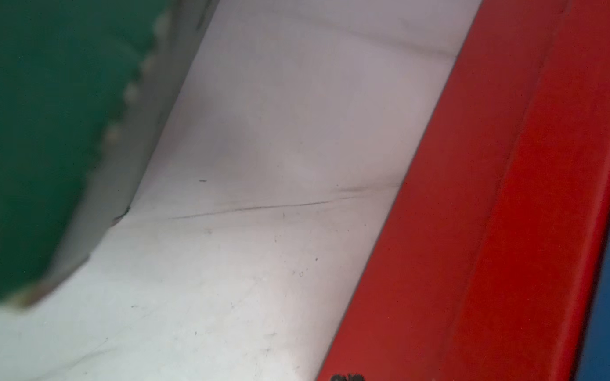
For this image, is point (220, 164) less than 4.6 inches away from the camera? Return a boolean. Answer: False
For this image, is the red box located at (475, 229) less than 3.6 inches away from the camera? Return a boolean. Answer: False
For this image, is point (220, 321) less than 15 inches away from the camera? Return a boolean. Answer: True
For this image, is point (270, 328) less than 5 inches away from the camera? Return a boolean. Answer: False
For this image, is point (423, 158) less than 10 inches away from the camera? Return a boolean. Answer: True
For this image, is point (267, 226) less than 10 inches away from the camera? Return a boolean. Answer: True
